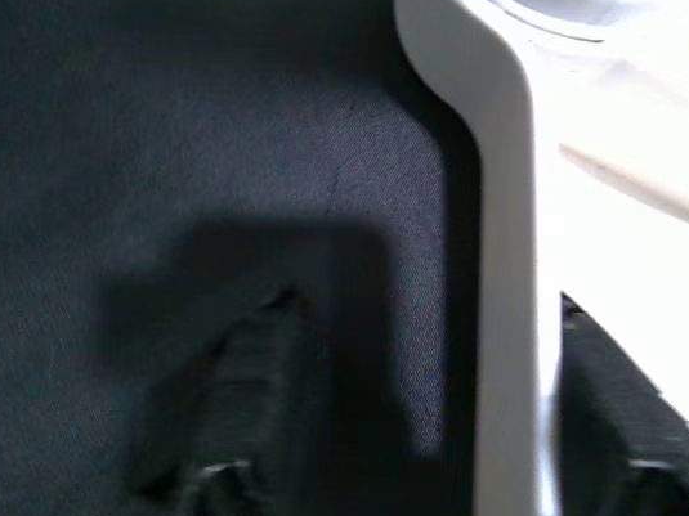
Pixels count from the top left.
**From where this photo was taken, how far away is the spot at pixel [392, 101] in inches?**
around 4.7 in

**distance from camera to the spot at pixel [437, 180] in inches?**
around 4.7 in

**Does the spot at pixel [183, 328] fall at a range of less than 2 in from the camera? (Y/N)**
N

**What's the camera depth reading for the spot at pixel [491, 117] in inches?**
around 3.9 in

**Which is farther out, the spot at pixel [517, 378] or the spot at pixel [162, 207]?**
the spot at pixel [162, 207]

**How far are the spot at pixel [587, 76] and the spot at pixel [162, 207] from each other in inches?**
around 3.5 in

